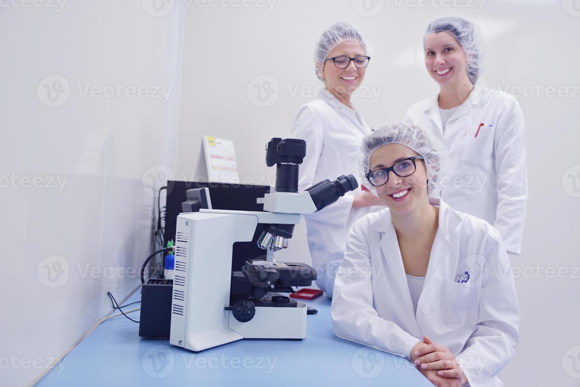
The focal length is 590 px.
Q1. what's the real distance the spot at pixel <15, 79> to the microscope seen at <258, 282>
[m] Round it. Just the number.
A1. 0.6

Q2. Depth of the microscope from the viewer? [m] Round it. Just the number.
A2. 1.3

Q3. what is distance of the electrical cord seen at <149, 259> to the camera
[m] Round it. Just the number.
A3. 1.4

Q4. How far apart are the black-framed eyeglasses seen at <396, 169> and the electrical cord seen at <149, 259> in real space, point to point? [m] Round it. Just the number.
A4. 0.7

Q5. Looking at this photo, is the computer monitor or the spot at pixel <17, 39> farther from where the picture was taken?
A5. computer monitor

